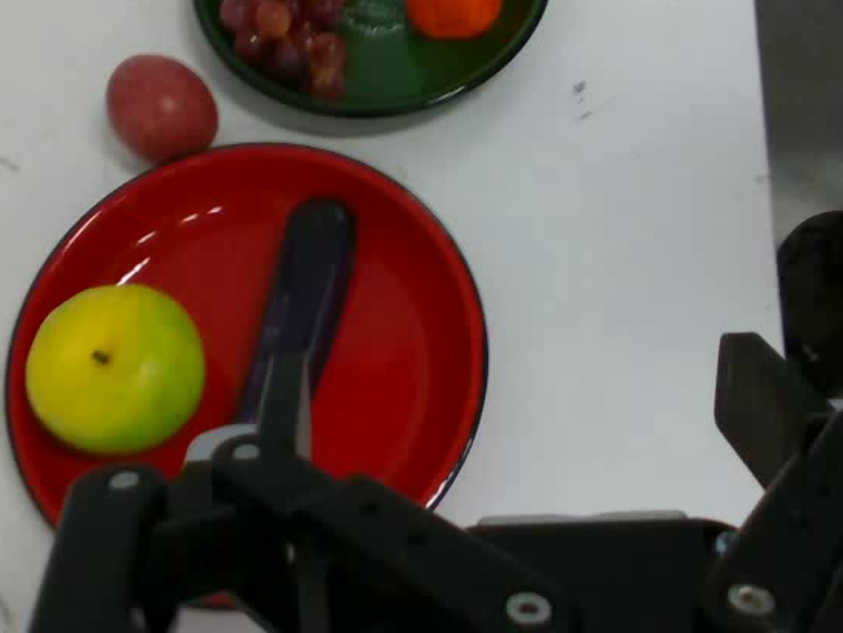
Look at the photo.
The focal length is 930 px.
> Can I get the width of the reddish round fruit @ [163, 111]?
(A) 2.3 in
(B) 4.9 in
A
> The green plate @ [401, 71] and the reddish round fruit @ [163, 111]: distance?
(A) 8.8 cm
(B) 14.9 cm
B
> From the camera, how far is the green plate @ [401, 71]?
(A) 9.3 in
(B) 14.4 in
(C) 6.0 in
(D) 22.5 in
D
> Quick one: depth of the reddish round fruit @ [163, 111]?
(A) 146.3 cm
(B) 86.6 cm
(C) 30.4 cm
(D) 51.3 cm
D
